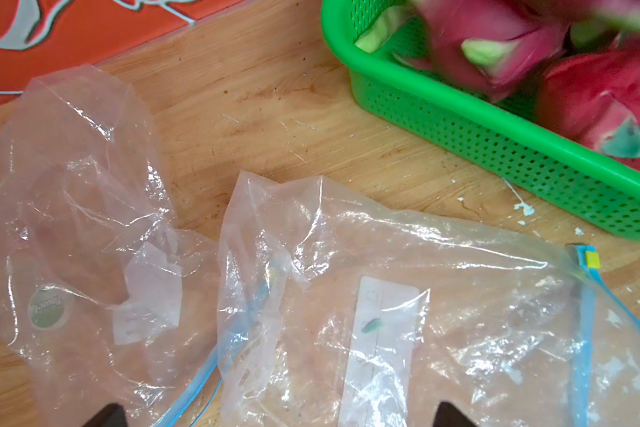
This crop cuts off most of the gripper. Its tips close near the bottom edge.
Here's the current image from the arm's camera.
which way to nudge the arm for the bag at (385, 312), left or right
right
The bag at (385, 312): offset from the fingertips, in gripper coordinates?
10.2 cm right, then 9.5 cm down, then 16.6 cm forward
